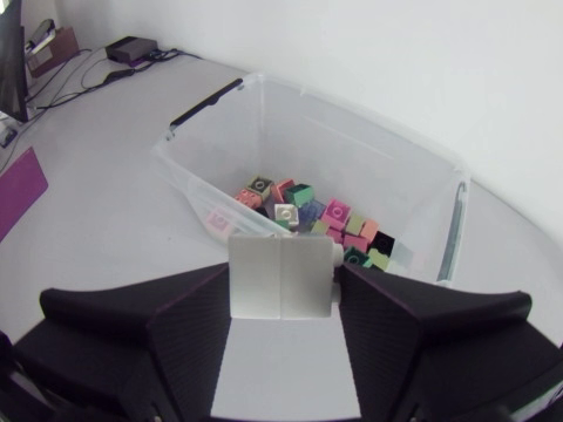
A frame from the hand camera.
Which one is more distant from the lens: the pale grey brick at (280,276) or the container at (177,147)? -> The container.
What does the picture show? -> The picture shows a gripper holding a pale block near a see-through bin with colourful toy bricks inside.
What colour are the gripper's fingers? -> The gripper's fingers are black.
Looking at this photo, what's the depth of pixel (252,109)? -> 33 centimeters.
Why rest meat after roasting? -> Resting lets the juices settle back through the meat, so less is lost when it is carved.
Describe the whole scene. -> A black gripper holds a pale block in front of a clear plastic bin on a white surface. The bin holds a small pile of toy bricks in colours such as pink, green, blue and black. Cables and a dark box-shaped device lie in the background at the upper left, near a white wall.
